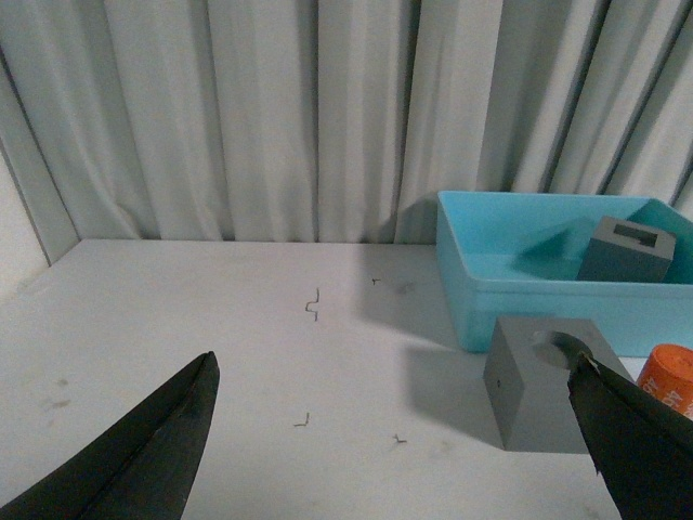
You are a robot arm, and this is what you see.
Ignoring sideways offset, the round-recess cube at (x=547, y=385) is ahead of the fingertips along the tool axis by 164 mm.
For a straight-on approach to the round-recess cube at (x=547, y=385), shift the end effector 147 mm to the right and 176 mm down.
